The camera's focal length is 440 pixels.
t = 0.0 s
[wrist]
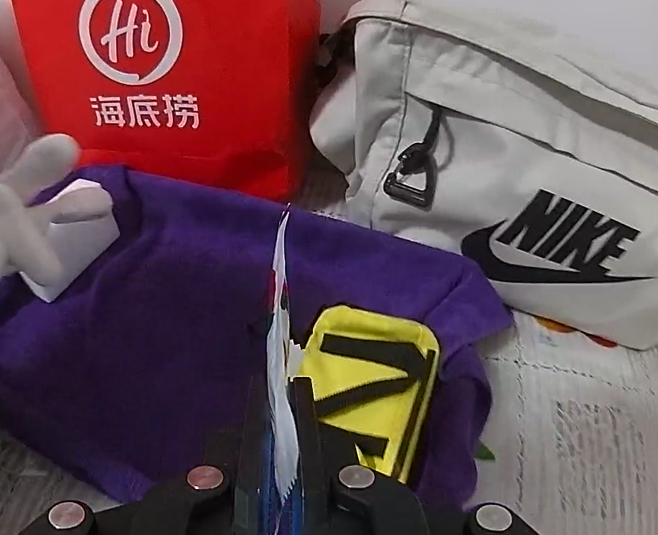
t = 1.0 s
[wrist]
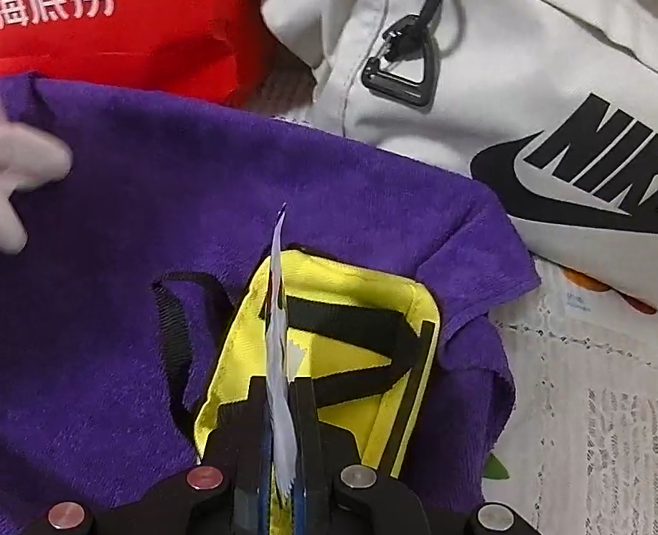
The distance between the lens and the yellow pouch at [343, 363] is 0.148 m.
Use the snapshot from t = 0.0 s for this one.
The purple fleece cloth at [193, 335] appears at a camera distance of 0.265 m.
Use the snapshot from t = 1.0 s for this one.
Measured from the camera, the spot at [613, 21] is 0.136 m away.
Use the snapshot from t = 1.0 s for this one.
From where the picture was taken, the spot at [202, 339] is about 0.170 m away.
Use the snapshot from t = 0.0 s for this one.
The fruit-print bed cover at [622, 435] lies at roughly 0.235 m from the camera.
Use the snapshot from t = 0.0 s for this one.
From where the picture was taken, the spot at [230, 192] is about 0.318 m away.
